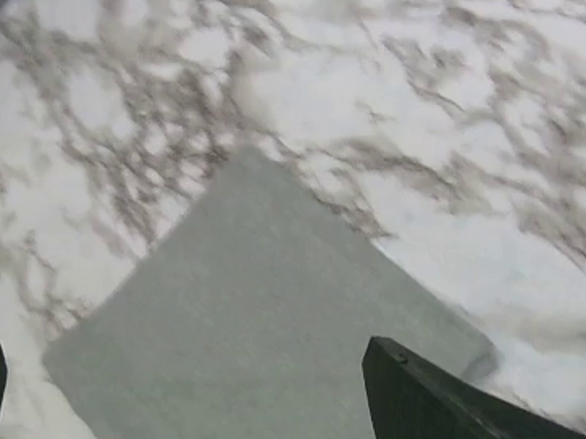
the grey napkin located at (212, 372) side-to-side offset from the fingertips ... Right by 1.1 centimeters
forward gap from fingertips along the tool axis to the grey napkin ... 17.0 centimeters
